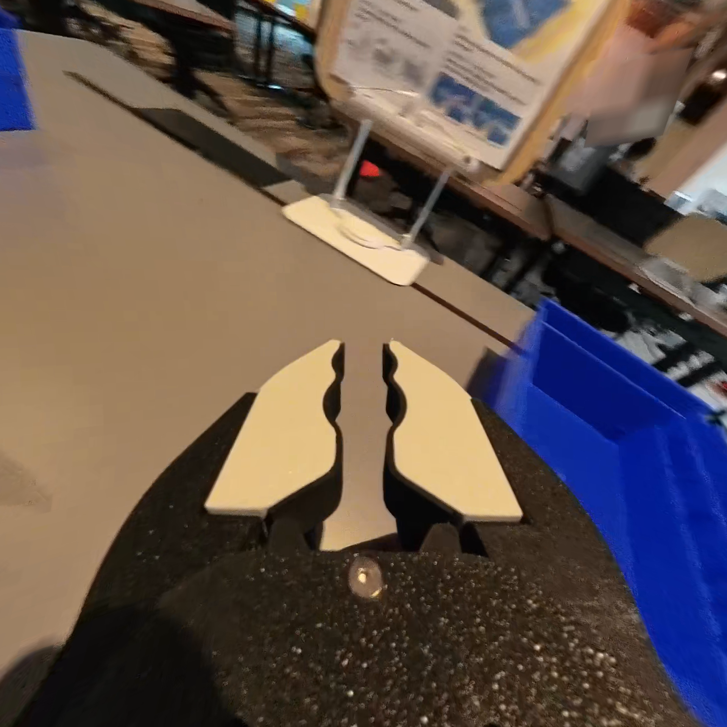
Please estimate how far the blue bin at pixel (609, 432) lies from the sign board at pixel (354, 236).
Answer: I'd say 45.9 centimeters.
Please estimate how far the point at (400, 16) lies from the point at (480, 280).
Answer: I'd say 38.7 centimeters.
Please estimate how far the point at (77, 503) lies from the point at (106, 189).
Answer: I'd say 35.8 centimeters.
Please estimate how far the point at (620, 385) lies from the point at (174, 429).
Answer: I'd say 47.2 centimeters.
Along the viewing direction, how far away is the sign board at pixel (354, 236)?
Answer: The sign board at pixel (354, 236) sits about 49.2 centimeters away.
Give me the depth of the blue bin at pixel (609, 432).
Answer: I'd say 40.1 centimeters.
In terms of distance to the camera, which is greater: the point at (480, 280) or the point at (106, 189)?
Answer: The point at (480, 280) is the more distant one.
